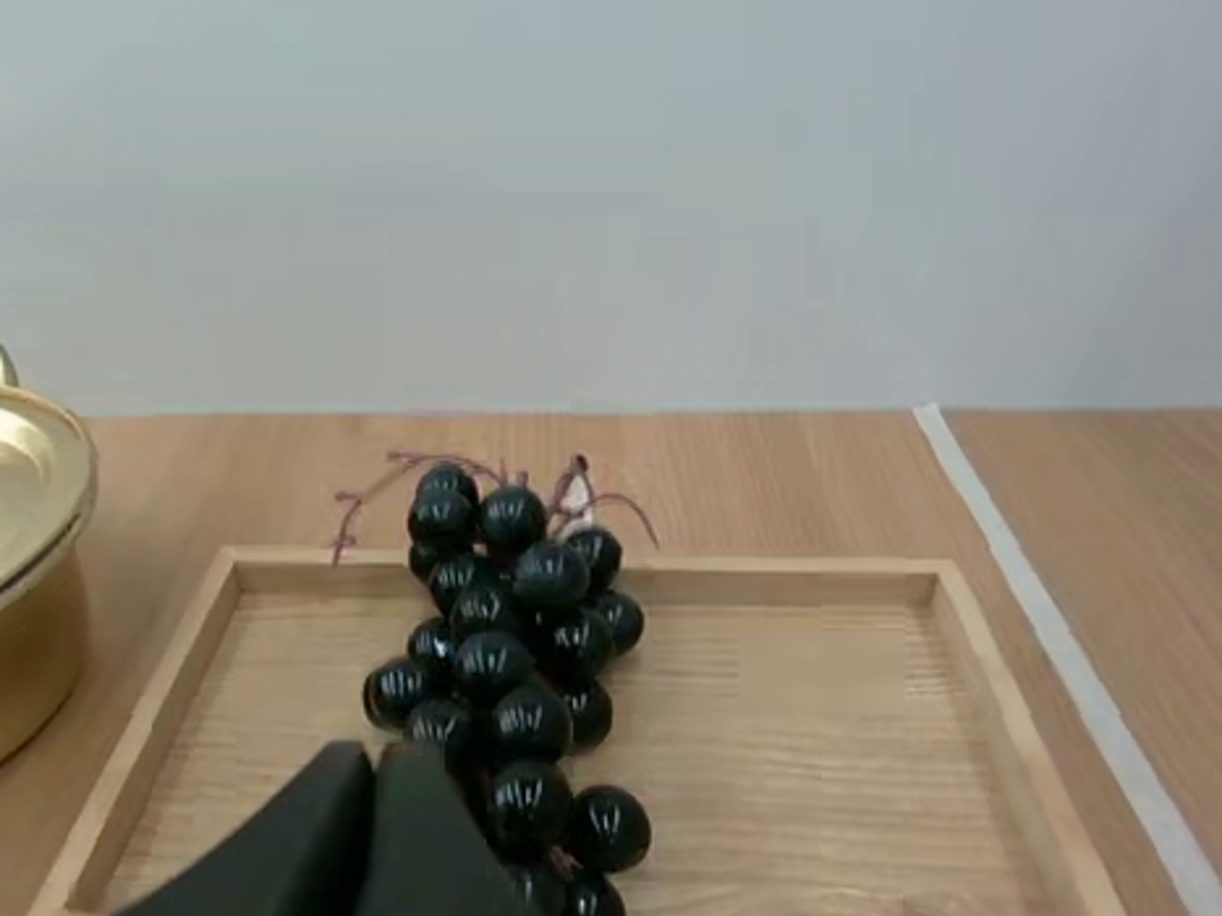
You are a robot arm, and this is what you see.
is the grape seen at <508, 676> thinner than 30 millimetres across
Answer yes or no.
Yes
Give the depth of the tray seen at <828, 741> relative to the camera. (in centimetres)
30.1 centimetres from the camera.
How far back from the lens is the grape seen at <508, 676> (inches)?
About 10.4 inches.
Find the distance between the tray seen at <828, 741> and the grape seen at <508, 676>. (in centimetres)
About 10.6 centimetres.
